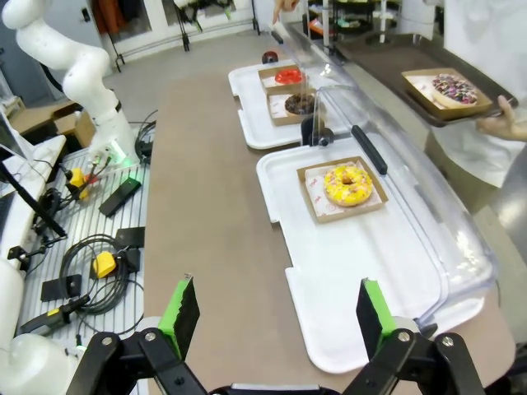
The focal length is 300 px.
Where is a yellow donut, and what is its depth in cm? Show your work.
Pixel: (348, 187)
Edges: (324, 185), (372, 185)
Apparent size = 372 - 324 = 48 px
Physical size ~ 9.3 cm
Distance from the camera = focal length * physical size / apparent size = 300 * 9.3 / 48 = 58.1 cm
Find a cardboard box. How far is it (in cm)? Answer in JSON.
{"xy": [341, 211], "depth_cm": 54.9}
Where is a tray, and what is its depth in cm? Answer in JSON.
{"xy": [390, 244], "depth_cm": 49.4}
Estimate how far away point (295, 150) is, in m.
0.65
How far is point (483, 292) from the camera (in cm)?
27.8
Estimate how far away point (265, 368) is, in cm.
40.0
